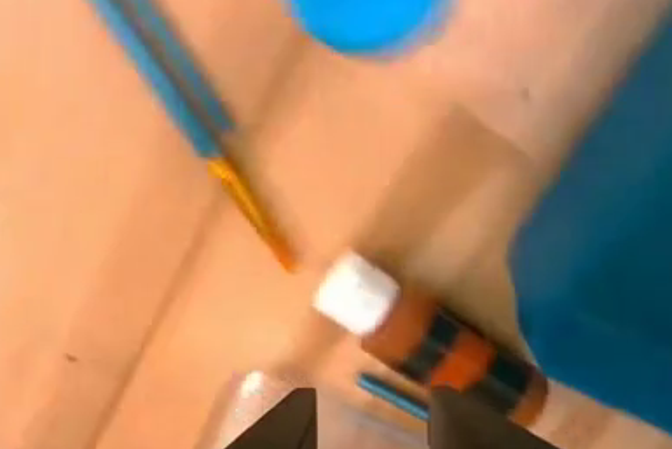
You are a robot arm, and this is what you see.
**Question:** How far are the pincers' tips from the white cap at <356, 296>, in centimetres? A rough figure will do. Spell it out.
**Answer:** eleven centimetres

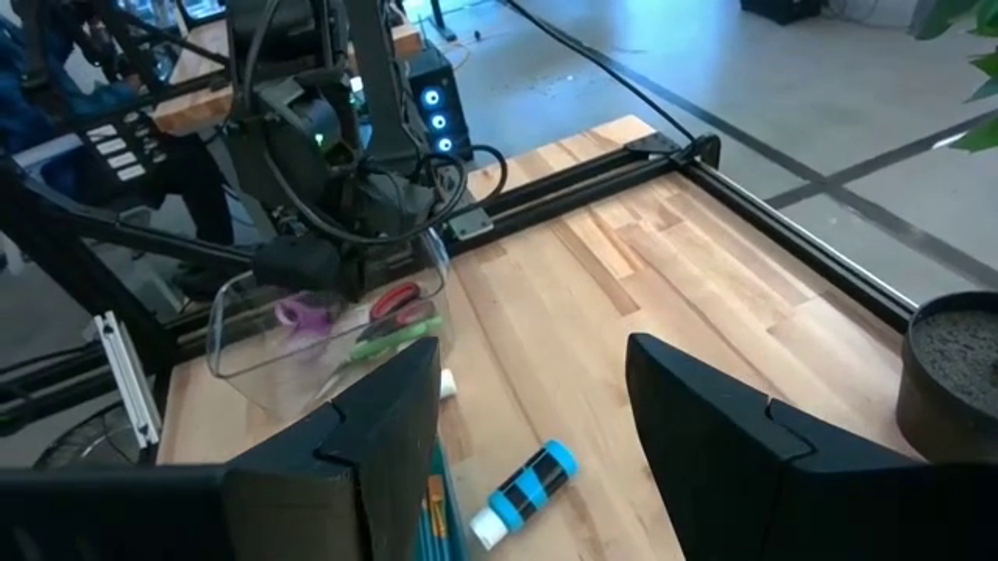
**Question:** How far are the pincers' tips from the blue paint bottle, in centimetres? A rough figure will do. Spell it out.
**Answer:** thirty-three centimetres

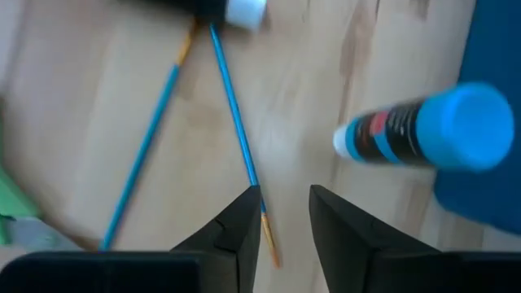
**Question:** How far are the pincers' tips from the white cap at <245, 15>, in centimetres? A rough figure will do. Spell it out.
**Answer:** eleven centimetres

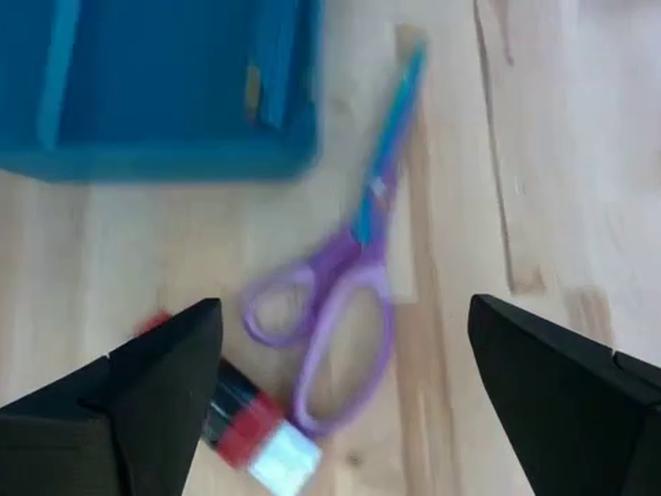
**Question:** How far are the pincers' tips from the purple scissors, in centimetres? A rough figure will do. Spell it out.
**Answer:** eleven centimetres

